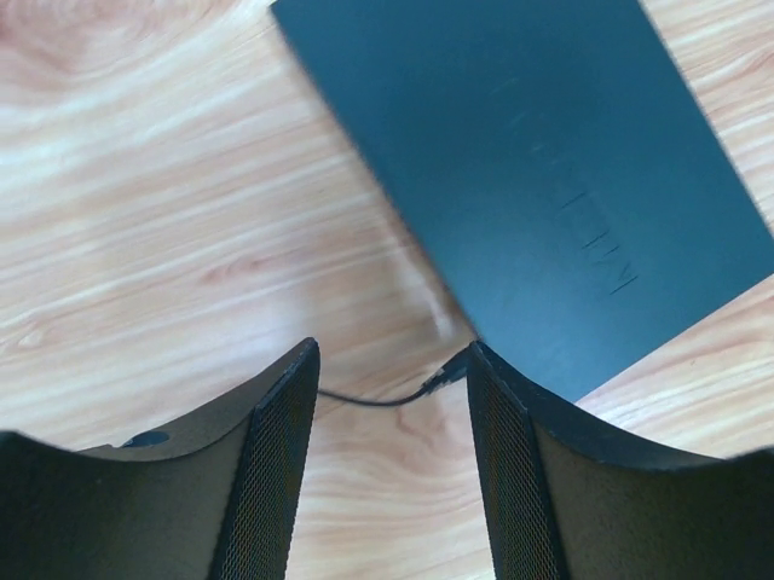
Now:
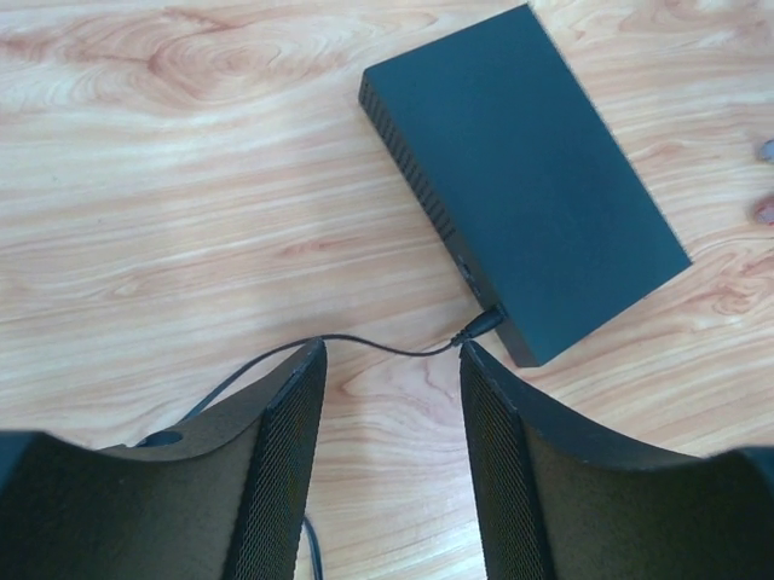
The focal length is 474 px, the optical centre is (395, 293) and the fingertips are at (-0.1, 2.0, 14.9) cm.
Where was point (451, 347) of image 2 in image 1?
[424, 393]
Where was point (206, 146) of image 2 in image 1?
[89, 142]
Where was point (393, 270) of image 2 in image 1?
[348, 288]
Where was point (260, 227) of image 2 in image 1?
[175, 247]
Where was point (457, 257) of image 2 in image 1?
[430, 270]
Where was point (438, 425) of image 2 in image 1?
[416, 476]
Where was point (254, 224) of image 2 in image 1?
[167, 243]
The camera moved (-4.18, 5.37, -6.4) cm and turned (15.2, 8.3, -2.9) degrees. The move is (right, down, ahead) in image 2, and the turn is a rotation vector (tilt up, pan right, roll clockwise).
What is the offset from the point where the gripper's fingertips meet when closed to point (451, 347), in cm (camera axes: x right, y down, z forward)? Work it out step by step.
Same point in image 1: (424, 393)
Lens distortion: small
With the camera's turn undone = (424, 393) rotated by (-15.2, -8.3, 2.9) degrees = (345, 536)
Parallax in y = 536 − 347 = 189 px
Pixels from centre = 536 − 293 = 243 px
Depth = (focal length × move down − pixels from centre × move ahead) / parallax = (474 × 5.37 − 243 × (-6.4)) / 189 = (2545.38 − (-1555.2)) / 189 = 4100.58 / 189 = 21.7 cm
Right of the camera = (x − centre x) × depth / focal length = (451 − 395) × 21.7 / 474 = 2.6 cm
Down from the camera = (y − centre y) × depth / focal length = (347 − 293) × 21.7 / 474 = 2.5 cm
Offset = (right, down, depth) − fingertips = (2.6, 2.5, 21.7) − (-0.1, 2.0, 14.9) = (2.7, 0.5, 6.8) cm
Between the fingers? no
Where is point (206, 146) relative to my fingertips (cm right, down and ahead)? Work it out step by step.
Same point in image 1: (89, 142)
Lens distortion: small
With the camera's turn undone = (89, 142) rotated by (-15.2, -8.3, 2.9) degrees = (8, 246)
Parallax in x = 8 − 206 = -198 px
Pixels from centre = 8 − 395 = -387 px
Depth = (focal length × move right − pixels from centre × move ahead) / parallax = (474 × (-4.18) − (-387) × (-6.4)) / (-198) = (-1981.32 − 2476.8) / (-198) = -4458.12 / (-198) = 22.5 cm
Right of the camera = (x − centre x) × depth / focal length = (206 − 395) × 22.5 / 474 = -9.0 cm
Down from the camera = (y − centre y) × depth / focal length = (146 − 293) × 22.5 / 474 = -7.0 cm
Offset = (right, down, depth) − fingertips = (-9.0, -7.0, 22.5) − (-0.1, 2.0, 14.9) = (-8.9, -9.0, 7.6) cm
Between the fingers? no
